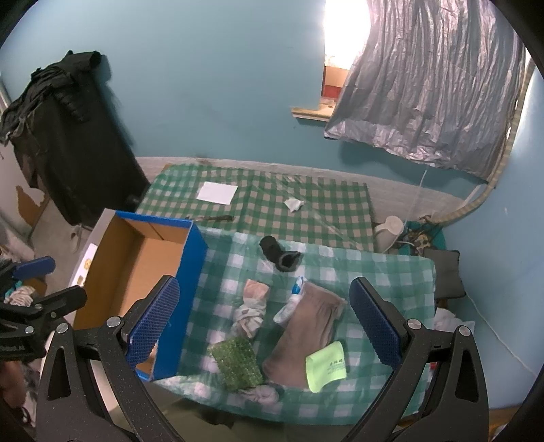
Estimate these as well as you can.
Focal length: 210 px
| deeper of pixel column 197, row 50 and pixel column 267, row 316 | Pixel column 197, row 50 |
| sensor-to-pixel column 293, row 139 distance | 891 mm |
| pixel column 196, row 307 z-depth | 401 mm |
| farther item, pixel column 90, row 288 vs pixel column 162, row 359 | Pixel column 90, row 288 |
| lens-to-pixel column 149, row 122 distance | 925 mm |
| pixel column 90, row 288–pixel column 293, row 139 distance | 923 mm |
